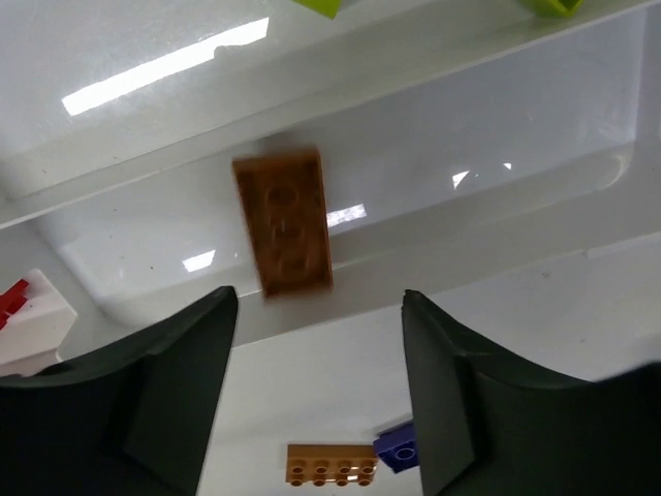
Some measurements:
To center on the tray near column 496, row 145, the arm must translate right.
To center on the blue brick near column 395, row 447, the arm must translate right.
Projected onto the approach axis, the distance from the fingertips to the tray near column 496, row 145 comes to six centimetres.
